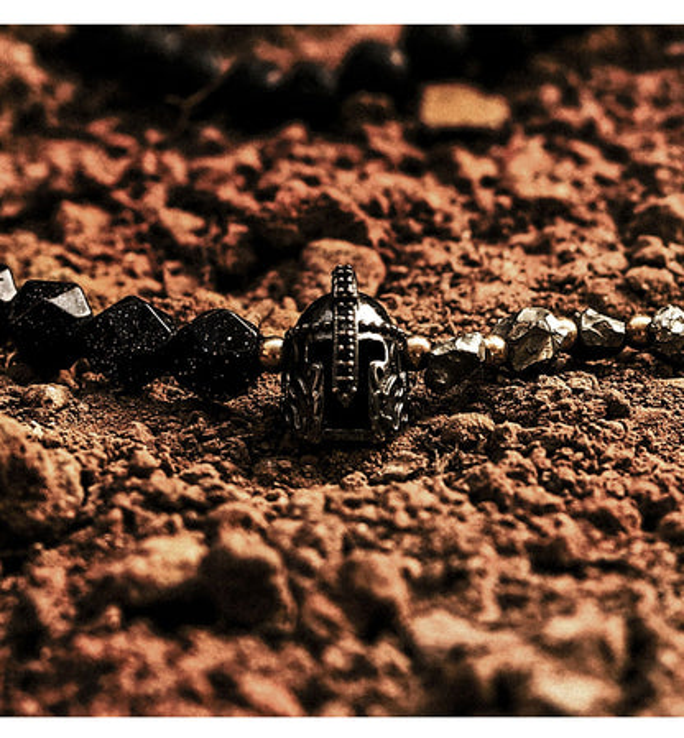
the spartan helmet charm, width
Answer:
0.9 cm.
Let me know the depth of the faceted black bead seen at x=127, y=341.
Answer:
10.5 cm.
